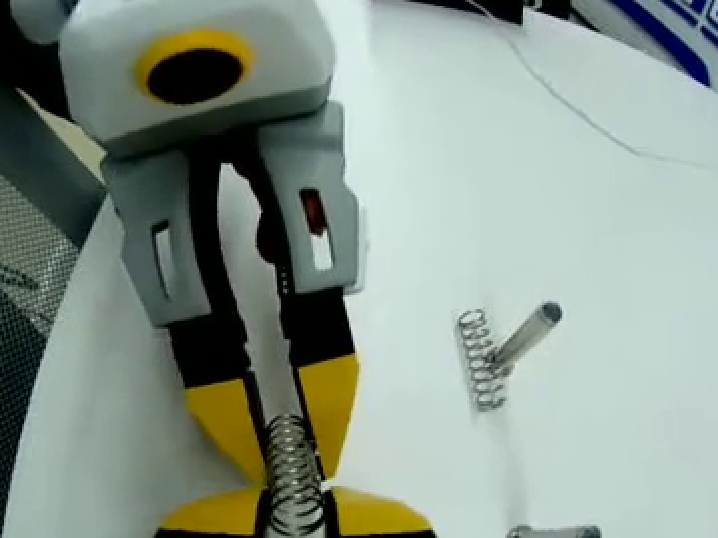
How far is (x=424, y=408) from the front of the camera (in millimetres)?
199

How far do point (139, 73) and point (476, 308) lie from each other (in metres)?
0.205

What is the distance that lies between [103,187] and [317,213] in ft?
0.686

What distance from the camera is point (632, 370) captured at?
22.5cm

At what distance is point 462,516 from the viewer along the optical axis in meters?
0.170

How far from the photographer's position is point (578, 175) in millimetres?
323

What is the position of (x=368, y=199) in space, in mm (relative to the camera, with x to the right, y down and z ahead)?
(6, -45, 271)

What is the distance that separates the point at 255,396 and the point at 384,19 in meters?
0.482

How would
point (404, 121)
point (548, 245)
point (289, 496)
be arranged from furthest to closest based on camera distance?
point (404, 121) > point (548, 245) > point (289, 496)

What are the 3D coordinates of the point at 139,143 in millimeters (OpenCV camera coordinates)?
(-67, -40, 115)

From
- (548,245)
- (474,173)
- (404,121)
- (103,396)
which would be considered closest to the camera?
(103,396)

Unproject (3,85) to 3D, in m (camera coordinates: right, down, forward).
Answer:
(-0.204, -0.115, 0.166)

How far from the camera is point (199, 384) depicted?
0.127 m

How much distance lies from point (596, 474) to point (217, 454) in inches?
7.86

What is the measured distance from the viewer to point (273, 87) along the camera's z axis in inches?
4.26

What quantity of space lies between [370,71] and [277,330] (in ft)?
0.904

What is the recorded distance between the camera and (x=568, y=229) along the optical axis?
283 millimetres

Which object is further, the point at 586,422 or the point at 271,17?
the point at 586,422

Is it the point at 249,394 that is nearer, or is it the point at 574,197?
the point at 249,394

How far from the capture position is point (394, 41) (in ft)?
1.373

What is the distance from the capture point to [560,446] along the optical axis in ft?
0.636

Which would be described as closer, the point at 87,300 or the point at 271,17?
the point at 271,17

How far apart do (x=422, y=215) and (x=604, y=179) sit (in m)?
0.196
